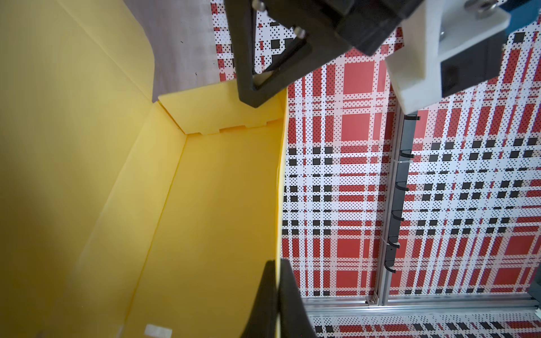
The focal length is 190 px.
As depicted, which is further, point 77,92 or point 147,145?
point 147,145

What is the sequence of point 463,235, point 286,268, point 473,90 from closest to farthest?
point 286,268 < point 473,90 < point 463,235

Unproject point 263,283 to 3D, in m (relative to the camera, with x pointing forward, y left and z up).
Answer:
(0.076, 0.004, -0.045)

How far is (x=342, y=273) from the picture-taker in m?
0.64

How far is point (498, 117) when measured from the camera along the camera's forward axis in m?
0.47

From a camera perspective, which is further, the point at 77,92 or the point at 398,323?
the point at 398,323

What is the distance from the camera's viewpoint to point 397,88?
113 millimetres

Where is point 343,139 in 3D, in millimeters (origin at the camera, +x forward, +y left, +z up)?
(521, -191, 65)

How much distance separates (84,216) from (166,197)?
57 mm

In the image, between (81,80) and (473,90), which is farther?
(473,90)

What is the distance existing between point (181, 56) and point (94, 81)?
0.20 metres

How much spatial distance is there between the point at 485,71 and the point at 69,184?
219 millimetres

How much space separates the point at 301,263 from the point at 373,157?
0.40 meters

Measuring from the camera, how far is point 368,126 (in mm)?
505

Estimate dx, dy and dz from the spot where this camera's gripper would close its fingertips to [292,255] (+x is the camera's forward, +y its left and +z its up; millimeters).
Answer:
(544, -64, -237)

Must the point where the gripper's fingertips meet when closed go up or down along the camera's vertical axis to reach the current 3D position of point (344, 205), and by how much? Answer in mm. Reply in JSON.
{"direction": "down", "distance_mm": 66}

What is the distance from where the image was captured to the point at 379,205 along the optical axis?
56.5cm

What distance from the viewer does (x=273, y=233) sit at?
0.13 metres

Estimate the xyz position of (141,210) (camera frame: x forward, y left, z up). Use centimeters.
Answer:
(13.6, 9.5, -3.1)

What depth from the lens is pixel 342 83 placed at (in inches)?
18.99

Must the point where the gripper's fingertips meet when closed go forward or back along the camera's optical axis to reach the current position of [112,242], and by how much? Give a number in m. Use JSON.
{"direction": "forward", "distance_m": 0.023}

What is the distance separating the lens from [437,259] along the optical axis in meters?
0.60

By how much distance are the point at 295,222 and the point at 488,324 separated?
67.1 centimetres

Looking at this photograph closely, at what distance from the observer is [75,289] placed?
0.328 ft

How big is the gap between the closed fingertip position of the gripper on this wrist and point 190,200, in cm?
9.1

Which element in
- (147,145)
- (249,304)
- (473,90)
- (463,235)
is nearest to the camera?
(249,304)

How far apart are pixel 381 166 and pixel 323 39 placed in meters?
0.53
